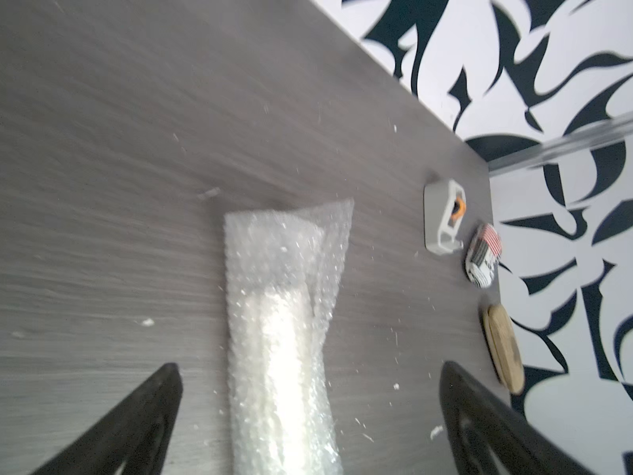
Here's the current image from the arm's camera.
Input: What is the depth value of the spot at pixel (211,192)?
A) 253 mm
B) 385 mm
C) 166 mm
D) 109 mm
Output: A
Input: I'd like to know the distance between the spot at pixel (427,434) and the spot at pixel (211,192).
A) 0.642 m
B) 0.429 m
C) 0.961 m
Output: B
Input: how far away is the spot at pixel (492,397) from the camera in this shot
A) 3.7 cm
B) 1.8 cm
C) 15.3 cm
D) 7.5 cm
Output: D
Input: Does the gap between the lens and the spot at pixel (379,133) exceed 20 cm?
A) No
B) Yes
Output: B
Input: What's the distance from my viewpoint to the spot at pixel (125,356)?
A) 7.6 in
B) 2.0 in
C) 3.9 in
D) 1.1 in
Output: A
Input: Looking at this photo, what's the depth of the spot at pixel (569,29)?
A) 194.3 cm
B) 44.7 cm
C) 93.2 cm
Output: B
